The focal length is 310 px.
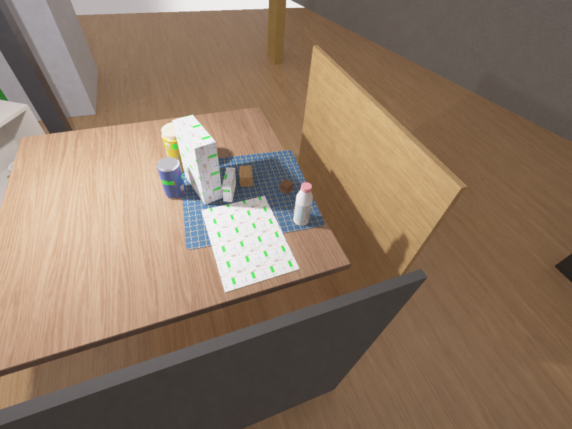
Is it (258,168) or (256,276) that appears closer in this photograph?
(256,276)

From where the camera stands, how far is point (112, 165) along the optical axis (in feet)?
3.51

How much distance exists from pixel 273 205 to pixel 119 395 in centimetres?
64.7

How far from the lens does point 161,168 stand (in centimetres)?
89.7

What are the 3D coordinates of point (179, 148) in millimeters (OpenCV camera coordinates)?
(-332, -207, 957)

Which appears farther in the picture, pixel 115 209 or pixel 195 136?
pixel 115 209

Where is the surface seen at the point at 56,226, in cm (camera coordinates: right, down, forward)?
(-66.6, 3.4, 88.5)

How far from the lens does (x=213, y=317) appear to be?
1.49 metres

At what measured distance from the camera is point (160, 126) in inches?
48.99

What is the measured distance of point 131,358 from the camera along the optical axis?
1.34m

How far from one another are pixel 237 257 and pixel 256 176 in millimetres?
339

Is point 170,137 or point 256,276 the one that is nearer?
point 256,276

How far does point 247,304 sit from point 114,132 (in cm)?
97.4

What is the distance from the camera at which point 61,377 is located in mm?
1277

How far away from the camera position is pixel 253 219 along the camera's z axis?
0.95m

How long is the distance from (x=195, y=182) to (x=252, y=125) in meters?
0.46

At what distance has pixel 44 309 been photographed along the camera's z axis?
726mm
